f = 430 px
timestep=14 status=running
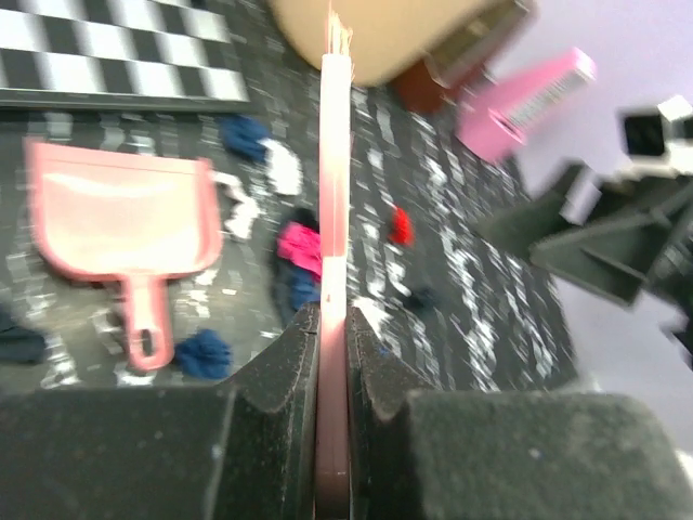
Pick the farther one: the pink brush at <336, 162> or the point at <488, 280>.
The point at <488, 280> is the more distant one.
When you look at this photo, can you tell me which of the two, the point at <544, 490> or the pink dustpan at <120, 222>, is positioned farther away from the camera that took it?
My answer is the pink dustpan at <120, 222>.
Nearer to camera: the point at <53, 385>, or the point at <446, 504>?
The nearer one is the point at <446, 504>.
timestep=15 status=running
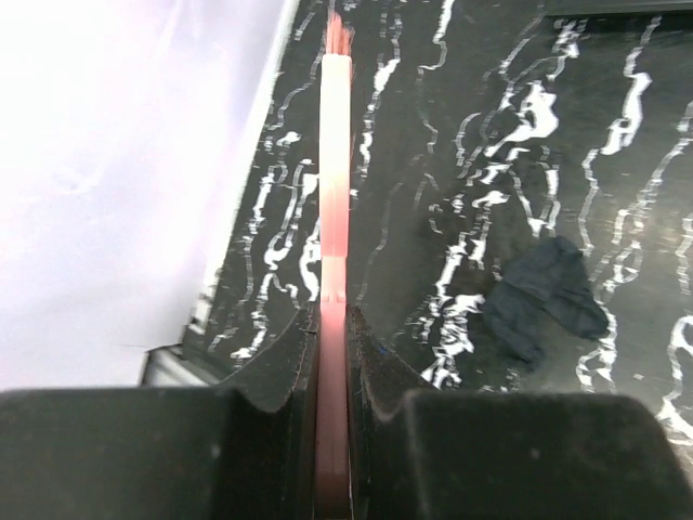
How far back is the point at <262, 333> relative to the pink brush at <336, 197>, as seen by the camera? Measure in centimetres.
by 27.3 centimetres
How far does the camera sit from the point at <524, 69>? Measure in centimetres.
The camera is 29.6 centimetres from the point at <524, 69>.
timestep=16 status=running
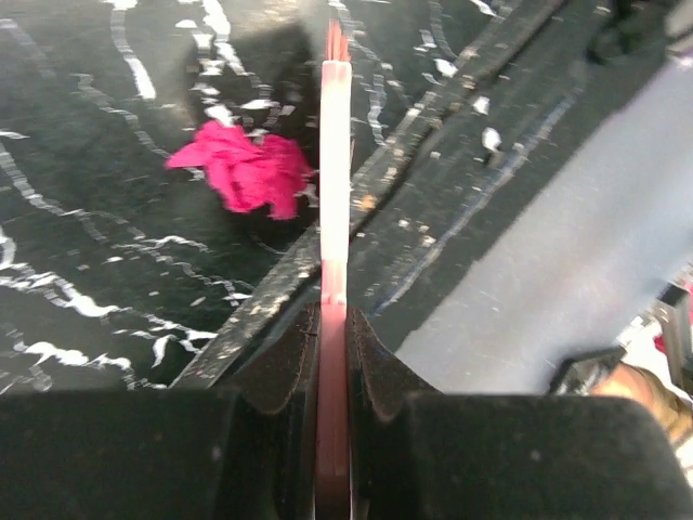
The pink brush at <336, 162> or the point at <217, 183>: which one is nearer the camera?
It's the pink brush at <336, 162>.
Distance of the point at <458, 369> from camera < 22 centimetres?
no
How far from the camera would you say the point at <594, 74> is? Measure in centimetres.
That's 33.1 centimetres.
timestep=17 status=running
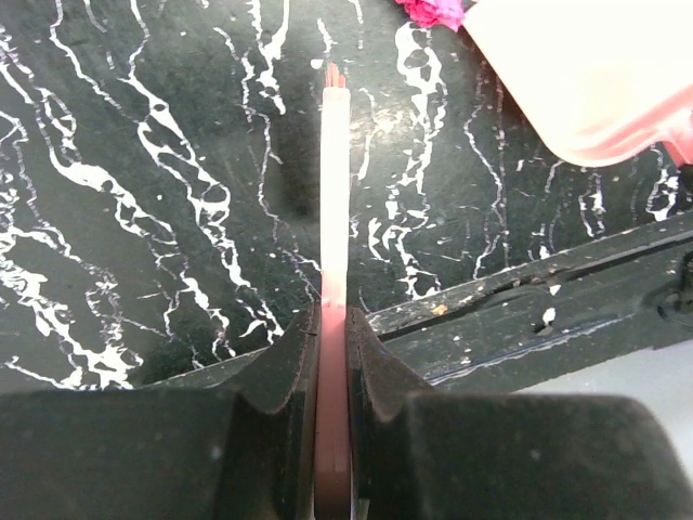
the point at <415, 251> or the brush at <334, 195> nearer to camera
Pretty sure it's the brush at <334, 195>.
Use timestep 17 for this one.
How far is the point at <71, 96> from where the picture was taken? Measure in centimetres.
That's 24.0 centimetres.
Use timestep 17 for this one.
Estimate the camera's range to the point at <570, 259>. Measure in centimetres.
The point at <570, 259> sits about 36.4 centimetres away.
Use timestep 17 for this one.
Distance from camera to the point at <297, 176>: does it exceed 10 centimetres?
yes
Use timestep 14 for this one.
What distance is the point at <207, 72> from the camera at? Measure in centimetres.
I'd estimate 44.0 centimetres.
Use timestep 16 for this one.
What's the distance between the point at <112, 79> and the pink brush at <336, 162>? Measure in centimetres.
About 12.1 centimetres apart.
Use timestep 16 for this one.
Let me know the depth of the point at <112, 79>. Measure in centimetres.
Depth: 18.5 centimetres.
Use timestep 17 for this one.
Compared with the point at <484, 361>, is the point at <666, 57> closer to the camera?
yes
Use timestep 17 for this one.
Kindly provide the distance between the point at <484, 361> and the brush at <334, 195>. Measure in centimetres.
32.6 centimetres or so.
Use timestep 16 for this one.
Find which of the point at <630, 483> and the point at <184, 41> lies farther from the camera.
The point at <184, 41> is the farther one.
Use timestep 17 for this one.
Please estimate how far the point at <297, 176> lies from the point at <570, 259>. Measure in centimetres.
It comes to 24.6 centimetres.
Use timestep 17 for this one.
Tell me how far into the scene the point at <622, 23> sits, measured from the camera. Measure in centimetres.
25.0 centimetres from the camera.
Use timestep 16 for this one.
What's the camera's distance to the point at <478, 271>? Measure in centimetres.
Somewhere near 37.5 centimetres.
